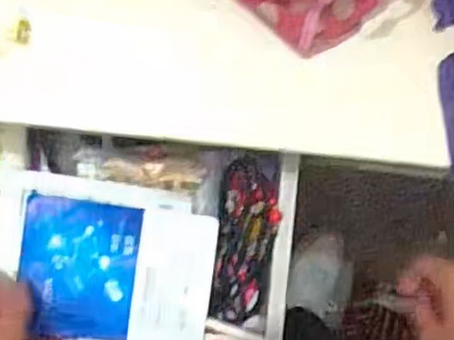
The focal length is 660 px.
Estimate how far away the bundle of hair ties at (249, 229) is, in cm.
61.6
